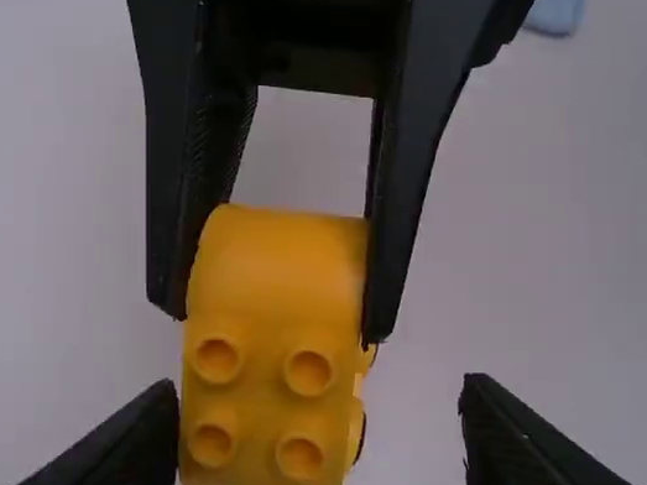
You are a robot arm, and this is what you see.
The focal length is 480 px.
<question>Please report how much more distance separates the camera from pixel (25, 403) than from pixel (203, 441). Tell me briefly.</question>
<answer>Approximately 15.3cm.</answer>
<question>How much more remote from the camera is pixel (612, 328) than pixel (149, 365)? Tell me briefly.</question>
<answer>Just about 5.8cm.</answer>
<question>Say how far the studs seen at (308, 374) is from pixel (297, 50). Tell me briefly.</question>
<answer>The distance is about 8.2cm.</answer>
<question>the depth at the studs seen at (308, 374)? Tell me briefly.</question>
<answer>Roughly 8.2cm from the viewpoint.</answer>
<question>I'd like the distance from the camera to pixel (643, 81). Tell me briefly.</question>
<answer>That's 43.4cm.</answer>
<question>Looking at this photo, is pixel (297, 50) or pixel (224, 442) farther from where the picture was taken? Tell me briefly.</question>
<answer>Pixel (297, 50) is further.</answer>
